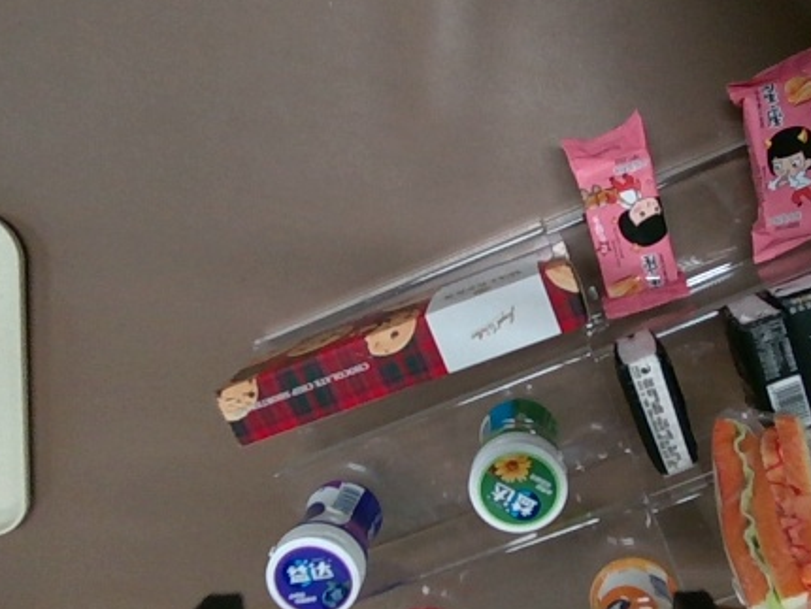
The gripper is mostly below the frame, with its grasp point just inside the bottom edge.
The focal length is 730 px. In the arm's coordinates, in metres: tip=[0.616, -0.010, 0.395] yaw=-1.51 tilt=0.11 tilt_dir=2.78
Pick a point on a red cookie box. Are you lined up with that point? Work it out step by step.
Red cookie box: pixel (523, 302)
Where the gripper would land: (519, 328)
Error right in the image ~ 0.003 m
Error up in the image ~ 0.016 m
Image right, in the arm's axes = (cos(yaw), sin(yaw)) = (cos(-1.51), sin(-1.51)) = (0.061, -0.998)
Image up, in the arm's axes = (-sin(yaw), cos(yaw)) = (0.998, 0.061)
Move = error right * image right + error up * image up = 0.003 * (0.061, -0.998) + 0.016 * (0.998, 0.061) = (0.016, -0.002) m
Goal = tip + move = (0.616, -0.010) + (0.016, -0.002) = (0.632, -0.012) m
Distance to move = sqrt(0.016**2 + (-0.002)**2) = 0.016 m
Lined up (within 0.02 m)? 0.016 < 0.02, so yes
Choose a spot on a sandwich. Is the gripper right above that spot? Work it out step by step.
Sandwich: pixel (777, 532)
Where the gripper would land: (519, 328)
Error right in the image ~ 0.126 m
Error up in the image ~ -0.077 m
Image right, in the arm's axes = (cos(yaw), sin(yaw)) = (cos(-1.51), sin(-1.51)) = (0.061, -0.998)
Image up, in the arm's axes = (-sin(yaw), cos(yaw)) = (0.998, 0.061)
Move = error right * image right + error up * image up = 0.126 * (0.061, -0.998) + (-0.077) * (0.998, 0.061) = (-0.069, -0.130) m
Goal = tip + move = (0.616, -0.010) + (-0.069, -0.130) = (0.547, -0.140) m
Distance to move = sqrt((-0.069)**2 + (-0.130)**2) = 0.147 m
Lined up (within 0.02 m)? 0.147 >= 0.02, so no
